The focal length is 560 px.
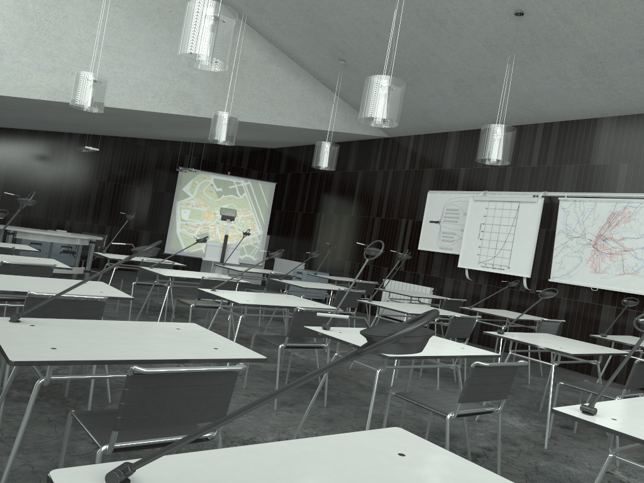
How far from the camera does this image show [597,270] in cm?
683

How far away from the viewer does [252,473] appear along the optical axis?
3.68ft

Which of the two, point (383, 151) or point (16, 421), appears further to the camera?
point (383, 151)

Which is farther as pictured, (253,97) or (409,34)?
(253,97)

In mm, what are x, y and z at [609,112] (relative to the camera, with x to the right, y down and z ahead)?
(3622, -1622, 7036)

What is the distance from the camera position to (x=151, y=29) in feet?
24.7

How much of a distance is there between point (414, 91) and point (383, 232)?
105 inches

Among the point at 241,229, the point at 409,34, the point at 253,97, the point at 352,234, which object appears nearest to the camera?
the point at 409,34

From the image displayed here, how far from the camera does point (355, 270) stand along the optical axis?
10.4 meters

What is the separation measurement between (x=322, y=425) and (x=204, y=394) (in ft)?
6.14

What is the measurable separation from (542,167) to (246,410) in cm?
760

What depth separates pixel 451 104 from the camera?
8.31 m

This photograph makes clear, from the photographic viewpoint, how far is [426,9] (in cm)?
653

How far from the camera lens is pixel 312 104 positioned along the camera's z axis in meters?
9.16

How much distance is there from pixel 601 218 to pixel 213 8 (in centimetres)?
533

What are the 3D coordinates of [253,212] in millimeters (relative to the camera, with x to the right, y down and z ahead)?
(-1449, -602, 11732)

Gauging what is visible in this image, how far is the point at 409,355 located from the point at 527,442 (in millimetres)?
1679

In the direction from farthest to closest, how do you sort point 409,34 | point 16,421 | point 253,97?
point 253,97 > point 409,34 > point 16,421

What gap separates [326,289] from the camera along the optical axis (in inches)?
239

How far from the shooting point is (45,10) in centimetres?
673

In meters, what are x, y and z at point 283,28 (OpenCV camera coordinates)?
(-0.55, -3.09, 8.09)

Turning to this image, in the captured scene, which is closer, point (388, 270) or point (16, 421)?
point (16, 421)

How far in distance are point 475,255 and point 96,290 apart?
5.92 meters
